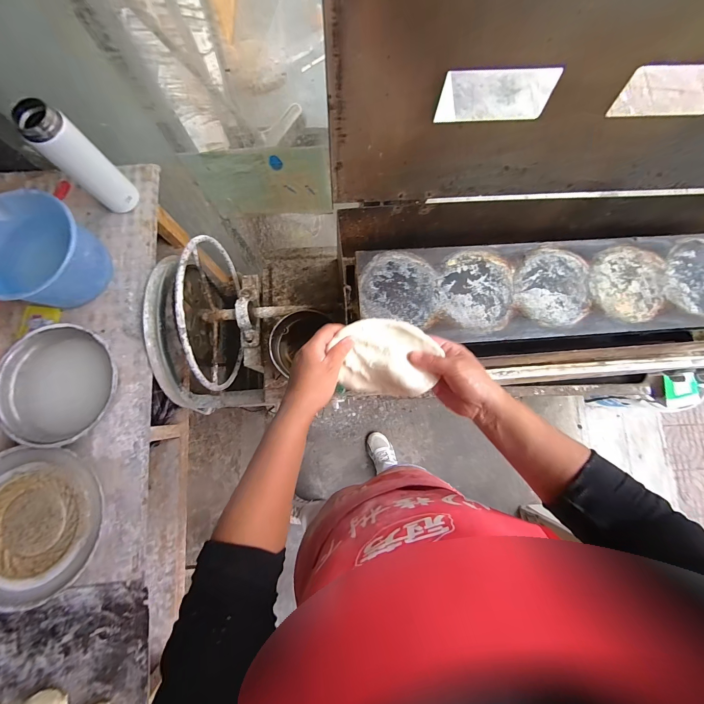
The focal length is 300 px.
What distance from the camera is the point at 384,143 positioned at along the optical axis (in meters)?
0.424

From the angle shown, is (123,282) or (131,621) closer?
(131,621)

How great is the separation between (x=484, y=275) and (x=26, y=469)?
87.2 centimetres

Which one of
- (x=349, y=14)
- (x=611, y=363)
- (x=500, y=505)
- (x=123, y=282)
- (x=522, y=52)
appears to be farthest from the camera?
(x=500, y=505)

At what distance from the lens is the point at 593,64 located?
0.362 metres

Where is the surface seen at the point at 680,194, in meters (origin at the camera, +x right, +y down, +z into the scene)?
(0.607, -0.292, 0.558)

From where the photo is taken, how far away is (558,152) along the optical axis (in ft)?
1.490

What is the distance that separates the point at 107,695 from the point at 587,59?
1.078m

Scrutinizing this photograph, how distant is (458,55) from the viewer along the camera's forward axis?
1.107ft

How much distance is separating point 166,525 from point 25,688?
0.253 m

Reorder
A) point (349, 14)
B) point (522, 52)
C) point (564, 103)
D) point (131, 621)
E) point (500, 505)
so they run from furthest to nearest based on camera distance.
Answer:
point (500, 505) → point (131, 621) → point (564, 103) → point (522, 52) → point (349, 14)

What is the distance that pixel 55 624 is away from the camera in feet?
1.537

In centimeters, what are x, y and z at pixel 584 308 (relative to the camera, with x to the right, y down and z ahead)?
(45.4, -8.4, 58.9)

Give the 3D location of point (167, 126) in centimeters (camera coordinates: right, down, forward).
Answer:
(-43.0, -52.5, 70.3)

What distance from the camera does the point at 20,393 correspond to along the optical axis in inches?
19.65

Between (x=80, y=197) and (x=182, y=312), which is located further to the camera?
(x=80, y=197)

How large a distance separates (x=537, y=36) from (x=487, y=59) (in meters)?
0.053

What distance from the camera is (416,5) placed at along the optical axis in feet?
0.973

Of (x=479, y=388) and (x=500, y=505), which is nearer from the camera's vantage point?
(x=479, y=388)

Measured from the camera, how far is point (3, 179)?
0.616 m

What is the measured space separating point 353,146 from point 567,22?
259 mm

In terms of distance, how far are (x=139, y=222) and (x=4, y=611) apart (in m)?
0.675

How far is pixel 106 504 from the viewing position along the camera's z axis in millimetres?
493
